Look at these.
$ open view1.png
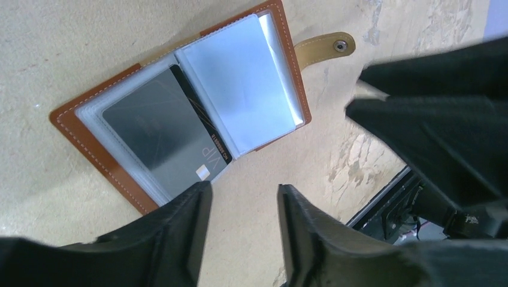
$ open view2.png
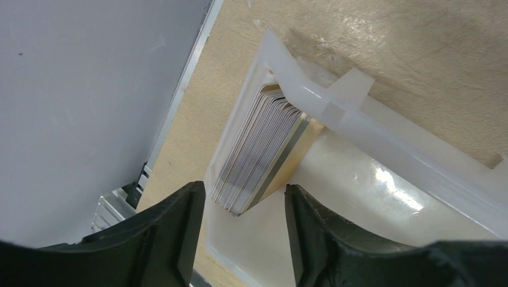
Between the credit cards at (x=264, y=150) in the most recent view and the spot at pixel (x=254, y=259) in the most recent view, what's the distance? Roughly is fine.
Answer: Roughly 7 centimeters.
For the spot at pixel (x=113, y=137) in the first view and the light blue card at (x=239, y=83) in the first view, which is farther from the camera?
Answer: I think the light blue card at (x=239, y=83) in the first view.
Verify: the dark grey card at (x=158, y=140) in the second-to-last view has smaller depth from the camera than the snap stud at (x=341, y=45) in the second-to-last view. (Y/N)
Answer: Y
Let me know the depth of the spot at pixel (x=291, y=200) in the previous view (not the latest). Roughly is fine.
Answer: 11 centimeters from the camera.
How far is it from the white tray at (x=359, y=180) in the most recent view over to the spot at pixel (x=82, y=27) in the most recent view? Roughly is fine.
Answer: About 21 centimeters apart.
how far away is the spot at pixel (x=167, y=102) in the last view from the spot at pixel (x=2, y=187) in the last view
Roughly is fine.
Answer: It comes to 15 centimeters.
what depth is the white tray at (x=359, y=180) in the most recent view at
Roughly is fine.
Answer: It's about 18 centimeters away.
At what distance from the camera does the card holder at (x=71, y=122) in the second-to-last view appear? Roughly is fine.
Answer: Roughly 14 centimeters from the viewpoint.
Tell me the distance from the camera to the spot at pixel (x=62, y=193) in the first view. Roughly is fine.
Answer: Estimated at 15 centimeters.
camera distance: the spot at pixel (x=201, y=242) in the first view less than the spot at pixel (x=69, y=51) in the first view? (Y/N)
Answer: Y
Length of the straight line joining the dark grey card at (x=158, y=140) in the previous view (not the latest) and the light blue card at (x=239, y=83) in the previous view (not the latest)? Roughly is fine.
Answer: It's about 7 centimeters.
